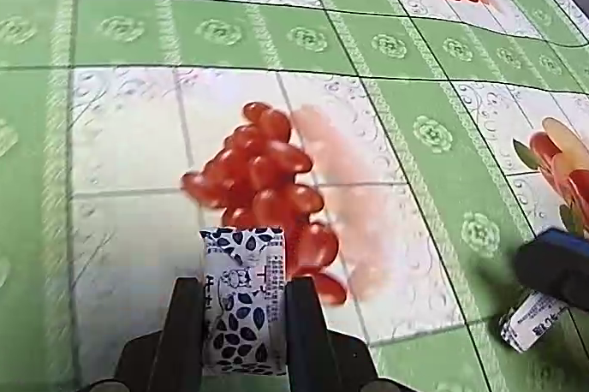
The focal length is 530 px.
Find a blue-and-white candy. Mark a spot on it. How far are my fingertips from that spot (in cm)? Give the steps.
Where the fingertips would meet: pixel (241, 294), depth ≈ 13.1 cm
Blue-and-white candy: pixel (243, 323), depth ≈ 12.0 cm
Ahead = object depth − fingertip depth = 12.0 − 13.1 = -1.1 cm
Right of the fingertips ≈ 0.1 cm
Down from the fingertips ≈ 0.5 cm
Distance = √(ahead² + right² + down²) = √((-1.1)² + 0.1² + 0.5²) = 1.2 cm
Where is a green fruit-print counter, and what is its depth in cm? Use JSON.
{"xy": [115, 24], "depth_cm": 24.6}
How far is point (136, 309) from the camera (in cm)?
16.0
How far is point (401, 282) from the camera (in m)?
0.189
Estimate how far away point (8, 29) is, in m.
0.229
